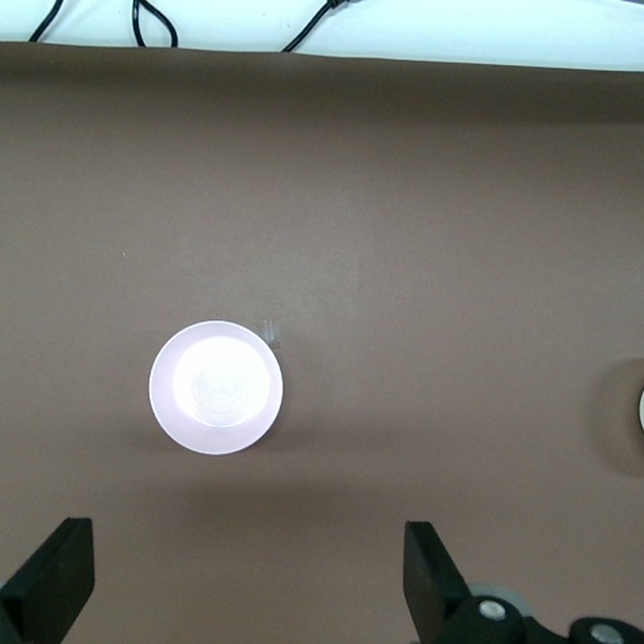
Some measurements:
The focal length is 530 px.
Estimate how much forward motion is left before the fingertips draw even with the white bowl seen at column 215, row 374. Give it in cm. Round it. 35 centimetres
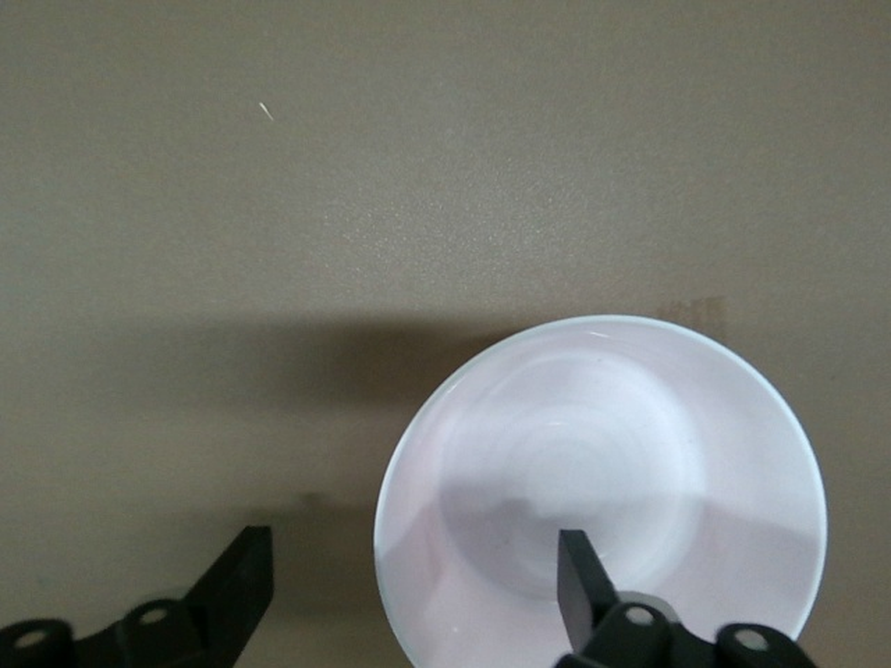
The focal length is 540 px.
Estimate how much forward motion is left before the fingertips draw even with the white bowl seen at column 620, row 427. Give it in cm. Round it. 2 centimetres
